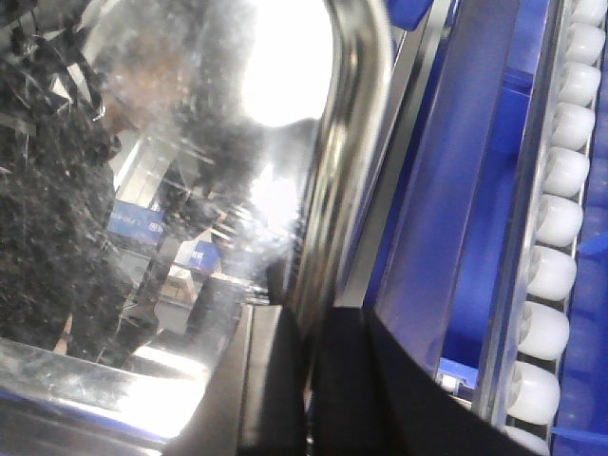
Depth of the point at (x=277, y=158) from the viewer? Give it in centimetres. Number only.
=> 14.4
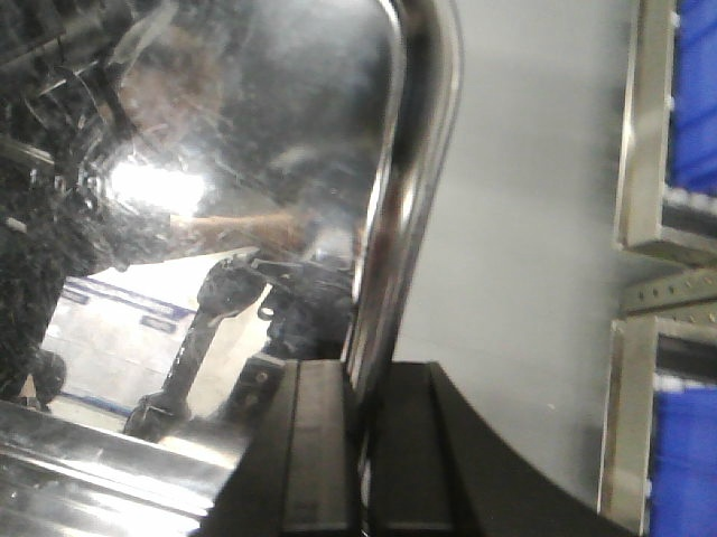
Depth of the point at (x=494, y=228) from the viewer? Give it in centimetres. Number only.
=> 109.3
